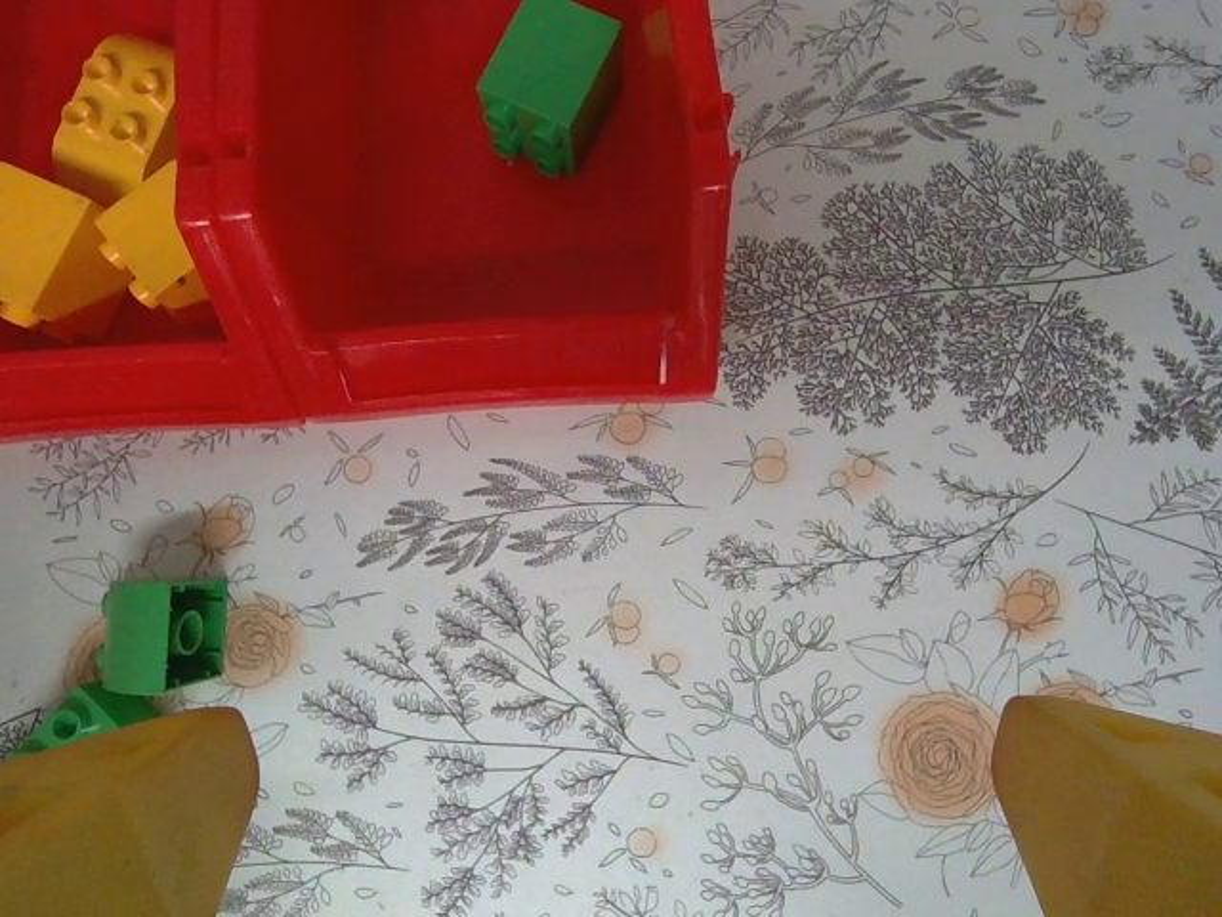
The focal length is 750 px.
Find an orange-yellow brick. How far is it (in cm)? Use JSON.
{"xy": [146, 247], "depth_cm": 21.9}
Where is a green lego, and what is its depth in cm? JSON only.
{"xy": [163, 644], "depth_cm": 20.9}
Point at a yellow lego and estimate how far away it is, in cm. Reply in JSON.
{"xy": [117, 134], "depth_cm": 23.3}
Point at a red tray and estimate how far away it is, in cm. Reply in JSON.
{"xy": [388, 268], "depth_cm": 24.9}
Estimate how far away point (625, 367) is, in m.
0.21
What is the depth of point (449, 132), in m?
0.26
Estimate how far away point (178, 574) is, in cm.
24.2
